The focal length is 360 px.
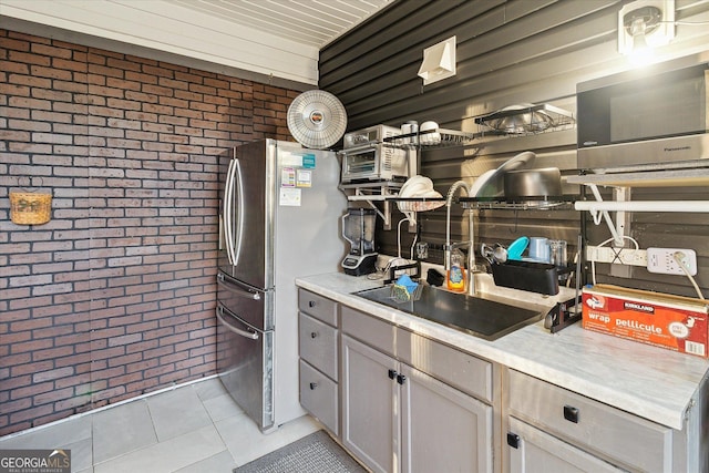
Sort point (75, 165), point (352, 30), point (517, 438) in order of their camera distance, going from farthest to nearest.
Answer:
1. point (352, 30)
2. point (75, 165)
3. point (517, 438)

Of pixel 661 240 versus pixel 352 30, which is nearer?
pixel 661 240

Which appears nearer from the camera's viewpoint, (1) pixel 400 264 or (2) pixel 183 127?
(1) pixel 400 264

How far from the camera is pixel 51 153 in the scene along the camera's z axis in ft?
8.00

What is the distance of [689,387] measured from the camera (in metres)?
1.01

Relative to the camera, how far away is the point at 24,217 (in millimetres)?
2301

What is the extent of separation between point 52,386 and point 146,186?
5.05ft

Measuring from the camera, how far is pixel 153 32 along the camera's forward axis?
8.94 feet

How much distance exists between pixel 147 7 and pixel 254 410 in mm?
3047

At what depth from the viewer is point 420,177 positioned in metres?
2.23

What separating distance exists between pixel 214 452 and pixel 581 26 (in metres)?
3.09

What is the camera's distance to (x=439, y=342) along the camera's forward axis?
152 centimetres

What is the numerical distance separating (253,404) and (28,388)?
4.94 feet

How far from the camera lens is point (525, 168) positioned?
5.78 feet

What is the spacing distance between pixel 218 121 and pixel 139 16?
89 cm

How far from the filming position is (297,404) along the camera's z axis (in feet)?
8.32

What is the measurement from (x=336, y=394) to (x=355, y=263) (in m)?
0.90

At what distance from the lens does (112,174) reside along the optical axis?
105 inches

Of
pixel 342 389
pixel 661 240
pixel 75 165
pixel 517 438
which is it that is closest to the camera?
pixel 517 438

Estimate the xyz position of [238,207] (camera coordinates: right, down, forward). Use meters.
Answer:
(-0.84, -0.21, 2.61)

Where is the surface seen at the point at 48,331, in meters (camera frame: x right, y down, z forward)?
(-2.11, 0.66, 2.47)

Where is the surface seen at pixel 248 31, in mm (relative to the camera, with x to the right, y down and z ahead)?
(-926, -1794, 3141)

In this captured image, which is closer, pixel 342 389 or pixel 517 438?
pixel 517 438
